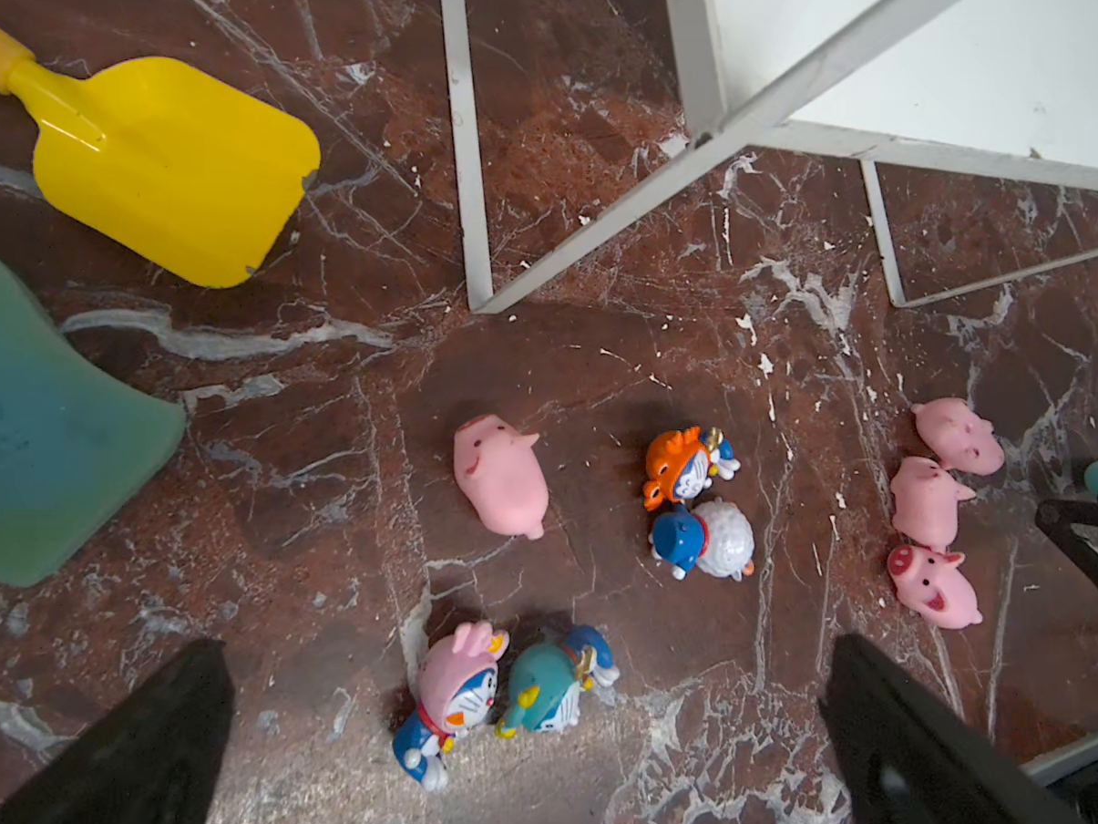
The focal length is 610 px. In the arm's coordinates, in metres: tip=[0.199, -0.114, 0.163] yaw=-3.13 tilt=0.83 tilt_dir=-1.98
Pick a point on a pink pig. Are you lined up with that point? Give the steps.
Pink pig: pixel (497, 465)
Spot straight below the gripper: (350, 577)
Gap right in the image: about 0.048 m
Gap up in the image: about 0.038 m
Image right, in the arm's axes = (cos(yaw), sin(yaw)) = (cos(-3.13), sin(-3.13)) = (-1.000, -0.012)
Image up, in the arm's axes = (-sin(yaw), cos(yaw)) = (0.012, -1.000)
Move = gap right * image right + gap up * image up = 0.048 * (-1.000, -0.012) + 0.038 * (0.012, -1.000) = (-0.048, -0.039) m
Goal = tip + move = (0.199, -0.114) + (-0.048, -0.039) = (0.151, -0.153) m
Length of the move = sqrt((-0.048)^2 + (-0.039)^2) = 0.062 m
Lined up (within 0.02 m)? 0.062 >= 0.02, so no
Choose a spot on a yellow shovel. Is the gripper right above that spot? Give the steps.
Yellow shovel: pixel (169, 160)
Spot straight below the gripper: (350, 577)
Gap right in the image: about -0.078 m
Gap up in the image: about 0.141 m
Image right, in the arm's axes = (cos(yaw), sin(yaw)) = (cos(-3.13), sin(-3.13)) = (-1.000, -0.012)
Image up, in the arm's axes = (-sin(yaw), cos(yaw)) = (0.012, -1.000)
Move = gap right * image right + gap up * image up = -0.078 * (-1.000, -0.012) + 0.141 * (0.012, -1.000) = (0.080, -0.140) m
Goal = tip + move = (0.199, -0.114) + (0.080, -0.140) = (0.279, -0.254) m
Length of the move = sqrt(0.080^2 + (-0.140)^2) = 0.161 m
Lined up (within 0.02 m)? 0.161 >= 0.02, so no
